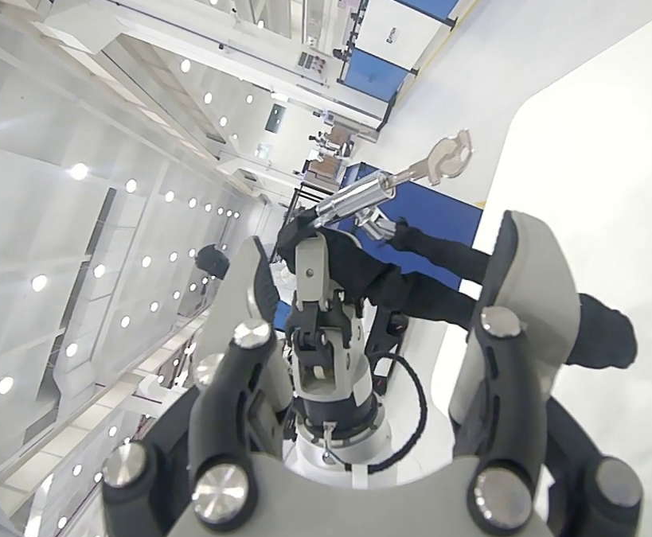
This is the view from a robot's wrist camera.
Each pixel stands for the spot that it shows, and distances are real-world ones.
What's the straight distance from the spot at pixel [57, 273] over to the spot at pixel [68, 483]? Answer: Around 3.33 m.
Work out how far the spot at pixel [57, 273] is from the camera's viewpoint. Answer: 5.43 m.
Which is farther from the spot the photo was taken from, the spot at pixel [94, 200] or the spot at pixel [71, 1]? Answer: The spot at pixel [94, 200] sits farther back.
